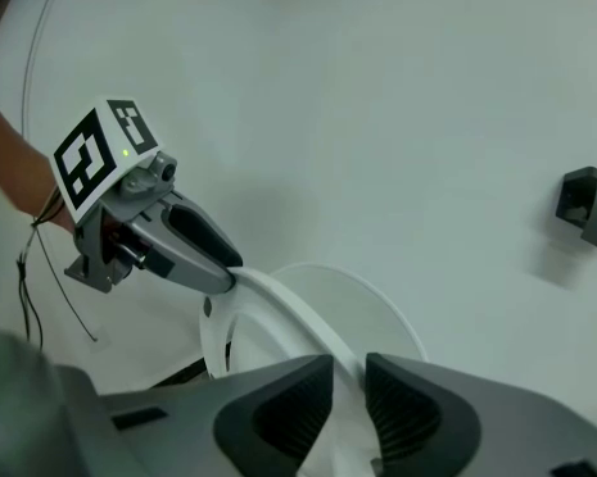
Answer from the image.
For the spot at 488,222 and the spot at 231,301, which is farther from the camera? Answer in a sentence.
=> Comparing how far the spot at 488,222 and the spot at 231,301 are from the camera, the farther is the spot at 488,222.
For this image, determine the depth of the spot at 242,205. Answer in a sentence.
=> The depth at the spot at 242,205 is 31.1in.
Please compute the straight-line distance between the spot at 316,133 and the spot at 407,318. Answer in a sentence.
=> A straight line from the spot at 316,133 to the spot at 407,318 would be 22.8in long.
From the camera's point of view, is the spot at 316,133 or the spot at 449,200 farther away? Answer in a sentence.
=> From the camera's viewpoint, the farther of the spot at 449,200 and the spot at 316,133 is the spot at 316,133.
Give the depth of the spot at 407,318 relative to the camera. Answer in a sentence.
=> Along the camera's viewing axis, the spot at 407,318 is 16.6in out.
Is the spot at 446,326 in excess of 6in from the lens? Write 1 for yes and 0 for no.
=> 1
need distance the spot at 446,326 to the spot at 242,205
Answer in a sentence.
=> A straight line from the spot at 446,326 to the spot at 242,205 would be 31.8in long.
